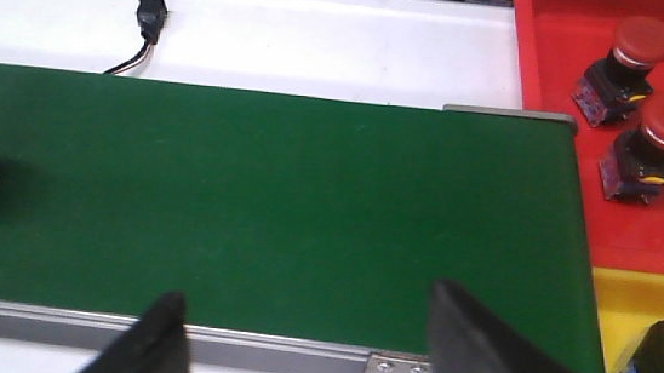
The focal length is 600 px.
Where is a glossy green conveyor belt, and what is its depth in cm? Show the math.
Pixel: (307, 218)
Opposite edges: (2, 177), (587, 251)
Size in pixels = sqrt((587 - 2)^2 + (251 - 177)^2) = 590 px
True size ≈ 31.5 cm
Distance from the camera = focal length * true size / size in pixels = 600 * 31.5 / 590 = 32.0 cm
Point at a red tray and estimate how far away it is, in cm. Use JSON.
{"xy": [570, 10], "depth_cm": 48.2}
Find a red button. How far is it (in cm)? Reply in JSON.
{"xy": [646, 40], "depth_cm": 37.3}
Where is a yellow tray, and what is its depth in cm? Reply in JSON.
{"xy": [635, 298], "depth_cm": 35.0}
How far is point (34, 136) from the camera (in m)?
0.345
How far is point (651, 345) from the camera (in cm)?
31.3
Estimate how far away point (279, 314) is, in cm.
29.1
